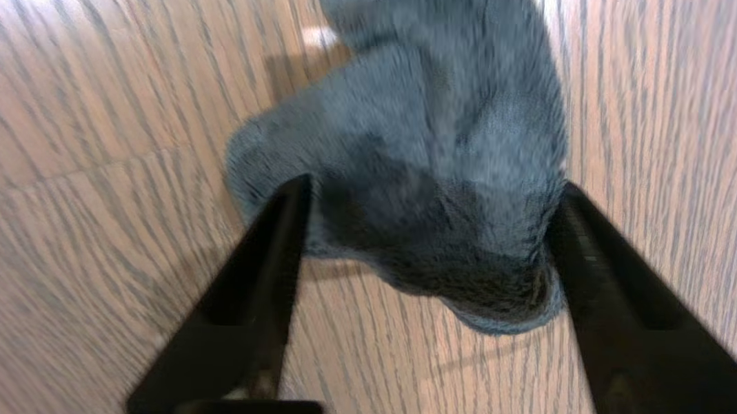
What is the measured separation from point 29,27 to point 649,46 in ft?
0.78

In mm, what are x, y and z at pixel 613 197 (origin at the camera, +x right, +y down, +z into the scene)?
(118, -5, 207)

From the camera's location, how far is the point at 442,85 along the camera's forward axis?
0.13 meters

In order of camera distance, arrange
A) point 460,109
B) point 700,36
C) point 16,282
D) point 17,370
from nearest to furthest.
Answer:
point 460,109 < point 700,36 < point 16,282 < point 17,370

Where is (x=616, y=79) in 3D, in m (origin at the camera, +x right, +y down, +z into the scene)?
(0.105, -0.054, 0.182)

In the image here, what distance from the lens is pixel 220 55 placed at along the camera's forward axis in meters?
0.17

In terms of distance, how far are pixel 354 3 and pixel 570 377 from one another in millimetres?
240

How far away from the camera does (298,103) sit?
14.7cm

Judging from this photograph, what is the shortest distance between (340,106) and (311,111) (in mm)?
11

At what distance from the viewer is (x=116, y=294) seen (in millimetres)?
211

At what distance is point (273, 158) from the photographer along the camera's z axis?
153 millimetres

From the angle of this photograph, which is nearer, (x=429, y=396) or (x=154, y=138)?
(x=154, y=138)

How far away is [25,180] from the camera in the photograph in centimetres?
18.4

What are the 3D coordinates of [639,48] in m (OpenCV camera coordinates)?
(0.113, -0.066, 0.177)

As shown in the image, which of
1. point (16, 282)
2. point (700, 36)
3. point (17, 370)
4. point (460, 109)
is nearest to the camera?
point (460, 109)

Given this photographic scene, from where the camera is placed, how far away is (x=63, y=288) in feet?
0.68

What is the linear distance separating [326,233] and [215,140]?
0.06 meters

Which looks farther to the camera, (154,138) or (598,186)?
(598,186)

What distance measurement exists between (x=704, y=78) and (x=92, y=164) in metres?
0.26

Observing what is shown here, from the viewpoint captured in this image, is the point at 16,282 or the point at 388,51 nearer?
the point at 388,51

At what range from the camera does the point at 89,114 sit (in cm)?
17.4

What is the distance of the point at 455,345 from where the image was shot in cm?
24.0
